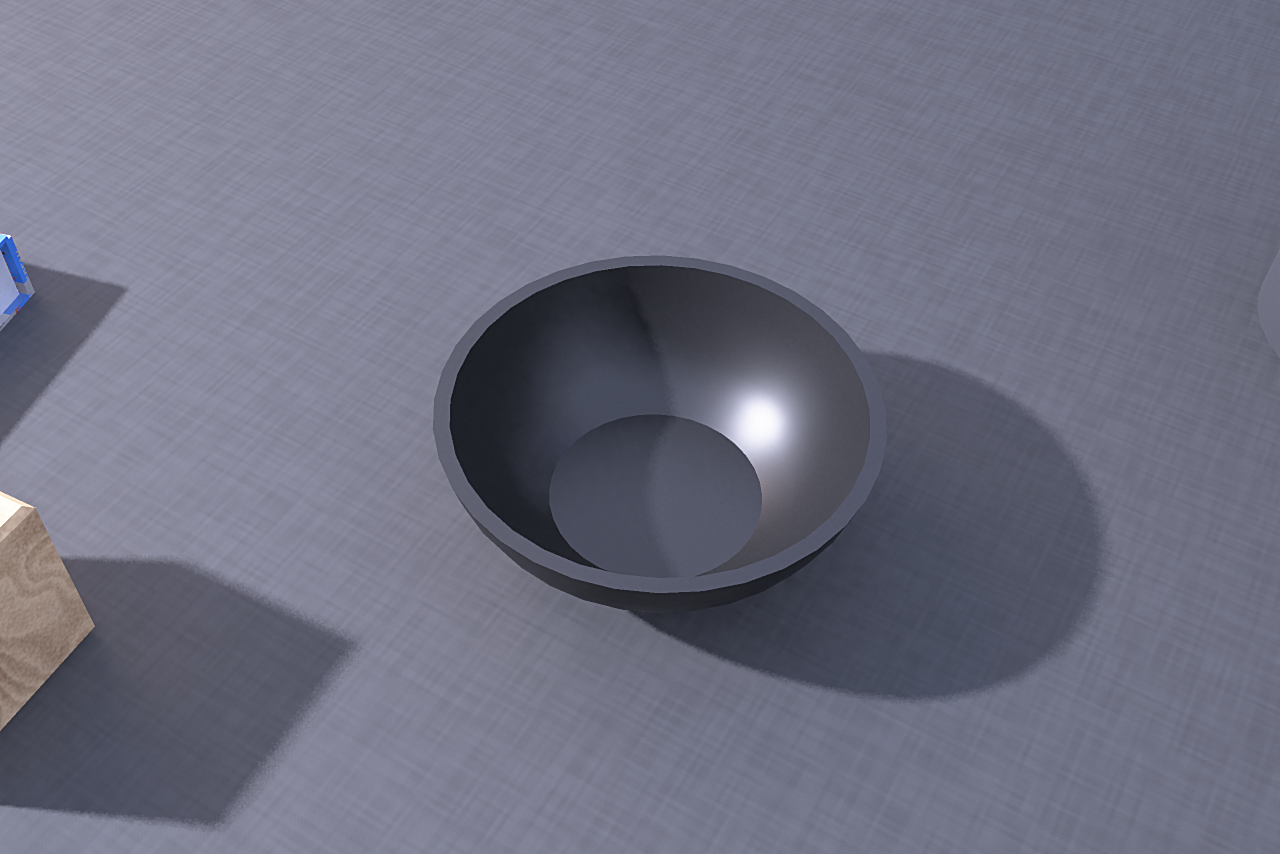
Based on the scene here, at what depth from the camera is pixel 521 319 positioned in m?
0.269

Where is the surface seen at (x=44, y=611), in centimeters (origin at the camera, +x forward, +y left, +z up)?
(23.4, 10.3, -3.2)

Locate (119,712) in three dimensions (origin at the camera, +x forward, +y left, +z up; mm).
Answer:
(239, 92, -50)

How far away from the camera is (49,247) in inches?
12.57

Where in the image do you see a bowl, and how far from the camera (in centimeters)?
[659, 431], 28.0 centimeters

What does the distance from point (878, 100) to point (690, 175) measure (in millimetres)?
62

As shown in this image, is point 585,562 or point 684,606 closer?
point 684,606

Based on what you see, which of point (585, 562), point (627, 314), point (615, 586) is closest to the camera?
point (615, 586)

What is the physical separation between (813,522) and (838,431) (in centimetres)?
2.0

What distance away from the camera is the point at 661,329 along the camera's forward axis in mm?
282

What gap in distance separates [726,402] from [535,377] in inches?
1.57

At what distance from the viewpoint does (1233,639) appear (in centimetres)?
25.4

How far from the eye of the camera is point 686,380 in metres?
0.283

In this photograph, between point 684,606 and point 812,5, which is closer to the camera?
point 684,606

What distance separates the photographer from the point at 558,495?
26.8cm

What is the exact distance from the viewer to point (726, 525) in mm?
264

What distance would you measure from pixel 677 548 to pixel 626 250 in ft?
0.300

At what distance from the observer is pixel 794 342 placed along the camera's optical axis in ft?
0.891
